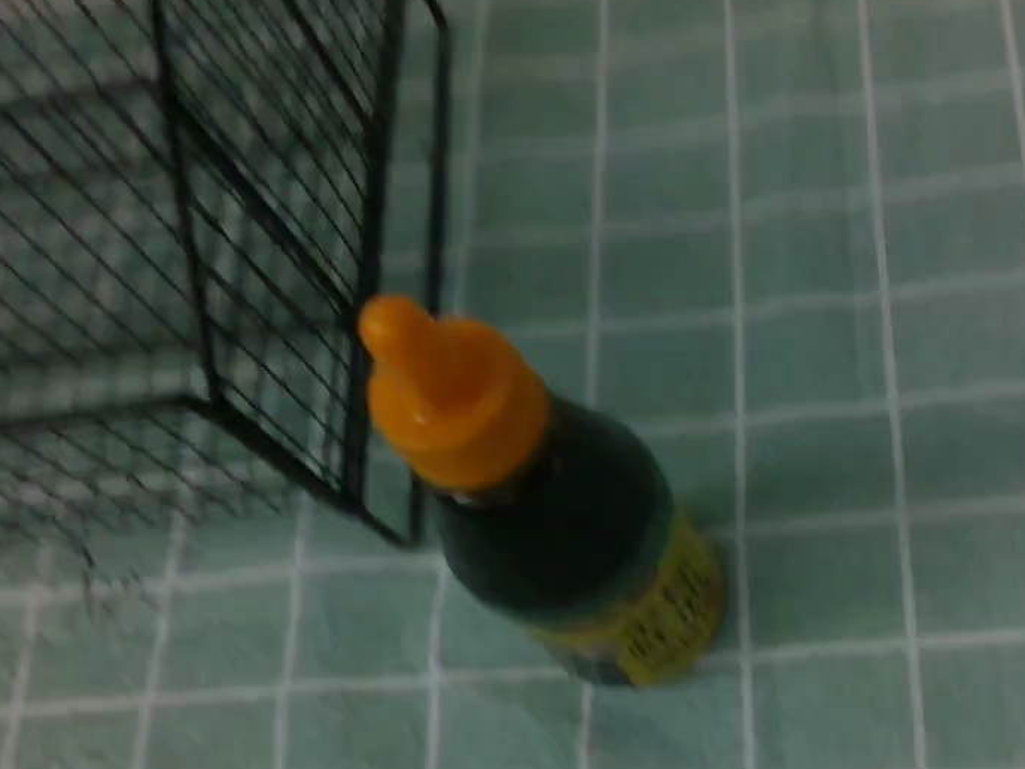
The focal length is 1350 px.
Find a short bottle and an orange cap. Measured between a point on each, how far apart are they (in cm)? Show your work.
Short bottle: at (575, 549), depth: about 30.1 cm
Orange cap: at (456, 395), depth: about 25.6 cm
Gap in the image plane: about 3.5 cm
Depth gap = 30.1 - 25.6 = 4.5 cm
Total distance = sqrt(gap in the image plane^2 + depth gap^2) = sqrt(3.5^2 + 4.5^2) = 5.7 cm
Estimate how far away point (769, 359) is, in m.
0.427
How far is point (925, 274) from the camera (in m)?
0.426
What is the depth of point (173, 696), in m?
0.429
